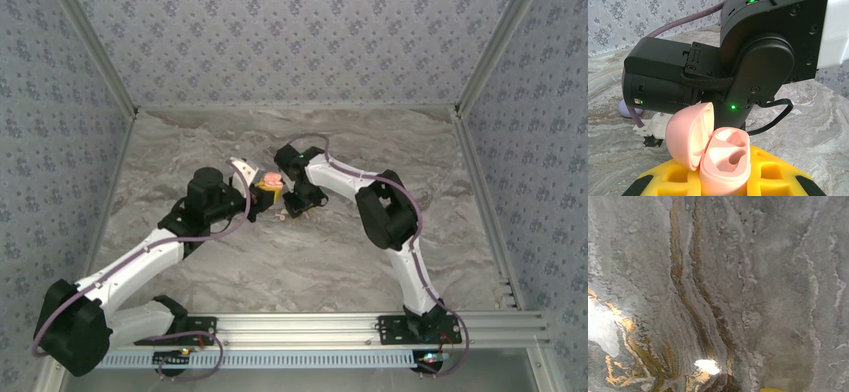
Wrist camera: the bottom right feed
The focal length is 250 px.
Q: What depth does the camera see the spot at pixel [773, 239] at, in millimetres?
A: 73 millimetres.
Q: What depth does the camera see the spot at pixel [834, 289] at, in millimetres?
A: 78 millimetres.
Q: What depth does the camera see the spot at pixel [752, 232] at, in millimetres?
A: 73 millimetres.
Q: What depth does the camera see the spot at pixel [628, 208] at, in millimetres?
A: 71 millimetres.
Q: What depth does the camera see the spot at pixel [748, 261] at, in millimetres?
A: 76 millimetres.
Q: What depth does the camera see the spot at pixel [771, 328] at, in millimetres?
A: 83 millimetres.
